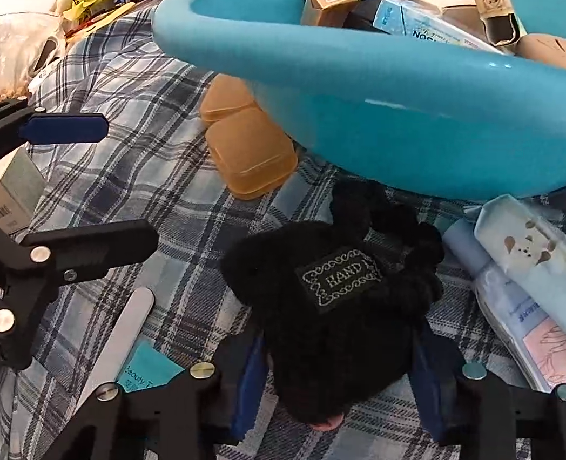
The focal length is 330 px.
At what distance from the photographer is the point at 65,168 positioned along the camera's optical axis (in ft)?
0.737

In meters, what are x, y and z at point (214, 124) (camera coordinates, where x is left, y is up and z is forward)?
(0.044, 0.065, 0.197)

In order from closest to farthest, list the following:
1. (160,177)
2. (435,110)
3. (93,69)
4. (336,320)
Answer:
(435,110), (336,320), (160,177), (93,69)

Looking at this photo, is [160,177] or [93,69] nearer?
[160,177]

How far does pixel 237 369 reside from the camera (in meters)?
0.084

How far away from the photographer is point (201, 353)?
0.435 ft

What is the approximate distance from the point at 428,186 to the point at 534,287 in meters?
0.061

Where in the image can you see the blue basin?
[443, 121]

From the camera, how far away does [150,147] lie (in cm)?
21.8

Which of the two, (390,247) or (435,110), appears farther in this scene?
(390,247)

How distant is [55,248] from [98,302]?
0.071 meters

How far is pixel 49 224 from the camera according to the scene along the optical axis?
190 millimetres

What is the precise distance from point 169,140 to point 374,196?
0.155 meters

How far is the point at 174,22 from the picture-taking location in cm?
10.6

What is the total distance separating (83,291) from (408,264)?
166 millimetres

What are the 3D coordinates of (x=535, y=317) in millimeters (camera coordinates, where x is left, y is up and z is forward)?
(-96, -35, 98)

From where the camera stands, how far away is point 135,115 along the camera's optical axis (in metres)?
0.232

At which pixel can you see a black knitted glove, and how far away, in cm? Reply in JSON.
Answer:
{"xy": [335, 294], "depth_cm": 9.5}

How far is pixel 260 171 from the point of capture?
17.2cm
